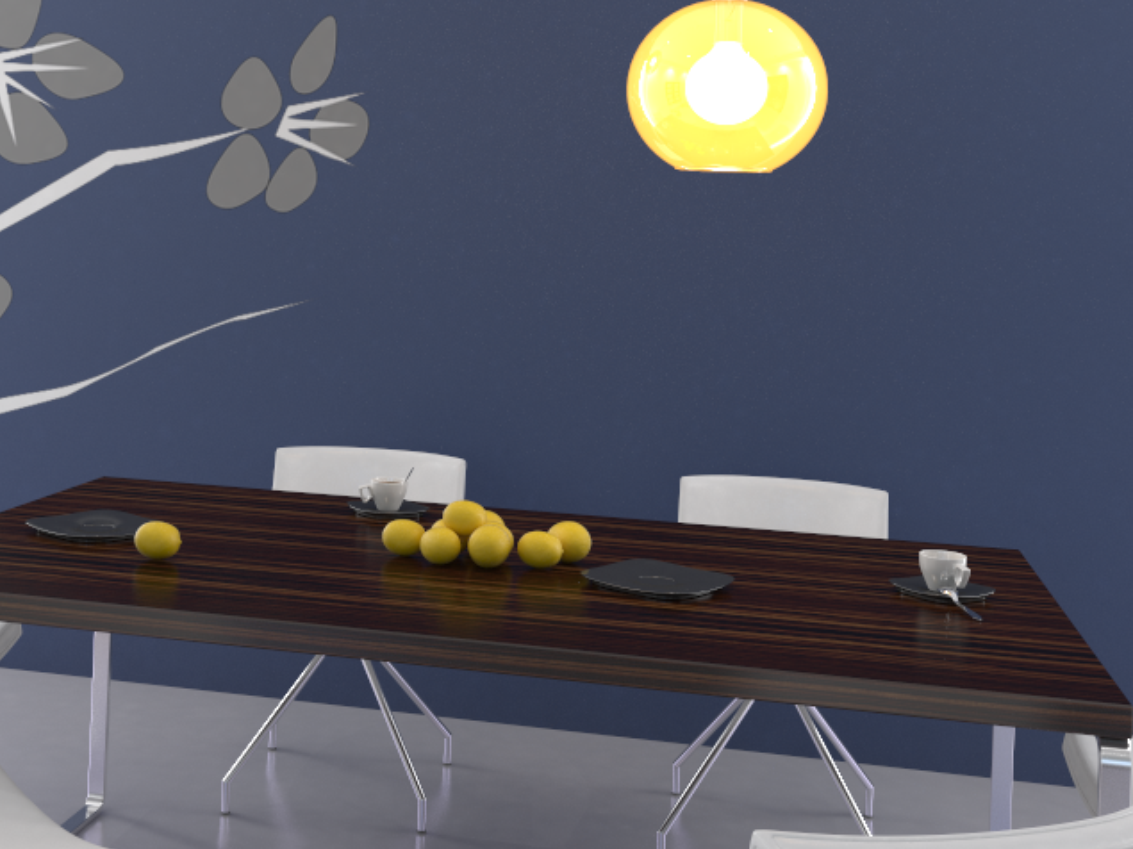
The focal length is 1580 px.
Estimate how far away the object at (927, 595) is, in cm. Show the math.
Edges: (889, 582), (993, 594)
Physical size ≈ 18.6 cm
Size in pixels = sqrt((993 - 889)^2 + (594 - 582)^2) = 105 px
Distance = focal length * physical size / size in pixels = 1580 * 18.6 / 105 = 279.9 cm
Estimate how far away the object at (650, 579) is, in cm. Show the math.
Edges: (587, 570), (721, 589)
Physical size ≈ 24.2 cm
Size in pixels = sqrt((721 - 587)^2 + (589 - 570)^2) = 135 px
Distance = focal length * physical size / size in pixels = 1580 * 24.2 / 135 = 283.2 cm
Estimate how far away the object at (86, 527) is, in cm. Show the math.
Edges: (26, 523), (143, 523)
Physical size ≈ 22.9 cm
Size in pixels = 143 - 26 = 117 px
Distance = focal length * physical size / size in pixels = 1580 * 22.9 / 117 = 309.2 cm
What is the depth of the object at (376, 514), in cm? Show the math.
Edges: (349, 509), (426, 510)
Physical size ≈ 16.7 cm
Size in pixels = sqrt((426 - 349)^2 + (510 - 509)^2) = 77 px
Distance = focal length * physical size / size in pixels = 1580 * 16.7 / 77 = 342.7 cm
